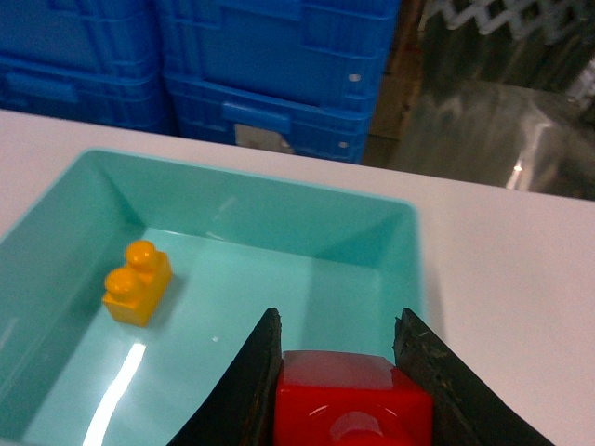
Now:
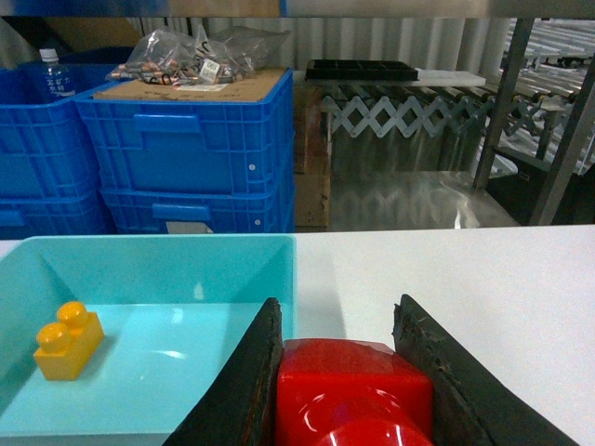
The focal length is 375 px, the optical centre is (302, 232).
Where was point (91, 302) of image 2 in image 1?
[156, 226]
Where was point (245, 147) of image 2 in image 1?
[353, 50]
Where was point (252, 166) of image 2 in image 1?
[355, 77]
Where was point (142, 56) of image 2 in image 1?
out of view
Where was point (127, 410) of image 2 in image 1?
[201, 376]
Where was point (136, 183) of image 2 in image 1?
[206, 71]
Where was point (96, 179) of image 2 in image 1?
[159, 58]
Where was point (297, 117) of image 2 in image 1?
[403, 0]
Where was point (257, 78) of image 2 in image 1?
out of view
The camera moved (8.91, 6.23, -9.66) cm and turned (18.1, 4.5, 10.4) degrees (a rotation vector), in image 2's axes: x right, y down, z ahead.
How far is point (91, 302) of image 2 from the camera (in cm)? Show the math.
In image 1: (156, 226)
Lens distortion: small
With the camera's turn undone = (156, 226) rotated by (-18.1, -4.5, -10.4) degrees = (124, 382)
Disparity in y = 382 - 302 = 80 px
Pixels from centre = 382 - 232 = 150 px
Depth = (focal length × move down - pixels from centre × move ahead) / disparity = (375 × 6.23 - 150 × (-9.66)) / 80 = (2336.25 - (-1449)) / 80 = 3785.25 / 80 = 47.3 cm
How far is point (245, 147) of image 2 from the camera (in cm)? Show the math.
In image 1: (353, 50)
Lens distortion: small
With the camera's turn undone = (353, 50) rotated by (-18.1, -4.5, -10.4) degrees = (300, 178)
Disparity in x = 300 - 245 = 55 px
Pixels from centre = 300 - 302 = -2 px
Depth = (focal length × move right - pixels from centre × move ahead) / disparity = (375 × 8.91 - (-2) × (-9.66)) / 55 = (3341.25 - 19.32) / 55 = 3321.93 / 55 = 60.4 cm
